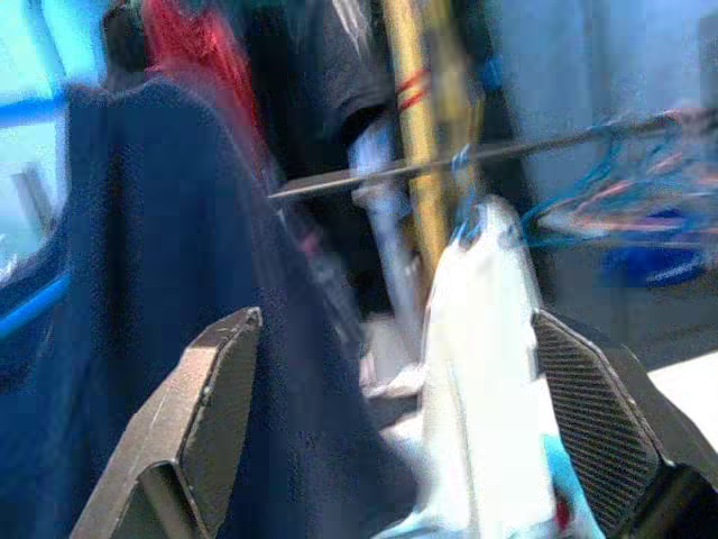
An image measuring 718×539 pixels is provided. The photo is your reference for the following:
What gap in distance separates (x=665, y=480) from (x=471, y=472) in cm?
62.7

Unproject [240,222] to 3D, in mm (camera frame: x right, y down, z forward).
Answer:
(-37, -12, 141)

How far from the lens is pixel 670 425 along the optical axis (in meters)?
0.072

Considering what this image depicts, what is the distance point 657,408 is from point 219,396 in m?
0.076

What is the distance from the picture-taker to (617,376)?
0.082 m

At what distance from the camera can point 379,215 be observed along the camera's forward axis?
2.589 feet

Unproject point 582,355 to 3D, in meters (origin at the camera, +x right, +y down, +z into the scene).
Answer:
(0.045, 0.019, 0.090)

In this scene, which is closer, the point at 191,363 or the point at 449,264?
the point at 191,363

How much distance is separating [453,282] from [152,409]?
56.2 centimetres

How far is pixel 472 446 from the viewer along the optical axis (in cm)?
62.5

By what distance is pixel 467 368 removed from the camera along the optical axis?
619 mm

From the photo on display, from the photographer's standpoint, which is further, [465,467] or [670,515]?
[465,467]

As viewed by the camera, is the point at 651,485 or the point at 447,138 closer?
the point at 651,485

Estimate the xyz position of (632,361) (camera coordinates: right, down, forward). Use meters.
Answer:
(0.051, 0.019, 0.085)

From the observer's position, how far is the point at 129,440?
0.235 feet

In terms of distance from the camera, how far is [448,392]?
60.1 cm

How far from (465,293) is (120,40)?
2.423 ft

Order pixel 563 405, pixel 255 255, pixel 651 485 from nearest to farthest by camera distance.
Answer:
pixel 651 485 → pixel 563 405 → pixel 255 255

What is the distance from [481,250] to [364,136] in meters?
0.263

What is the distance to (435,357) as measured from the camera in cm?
58.3

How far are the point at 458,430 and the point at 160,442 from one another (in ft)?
1.978

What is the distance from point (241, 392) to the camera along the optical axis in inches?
3.79

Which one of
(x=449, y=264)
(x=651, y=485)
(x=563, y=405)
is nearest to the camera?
(x=651, y=485)
